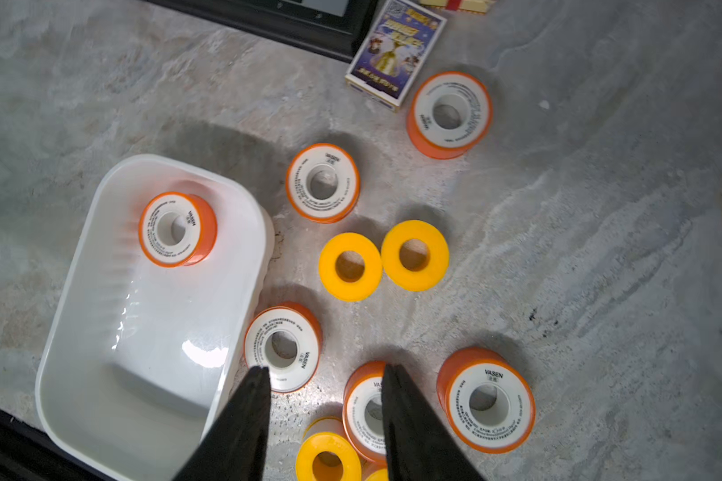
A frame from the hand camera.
[request] Is the end effector positioned to the left of the shallow white plastic tray at (148, 329)? Answer yes or no.
[reply] no
[request] For the sealing tape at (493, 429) and the yellow roll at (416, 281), which is closer to the gripper's fingertips?
[reply] yellow roll
[request] If the robot picked up the shallow white plastic tray at (148, 329) and carried it over to the sealing tape, would it move up or down in the image?
[reply] down
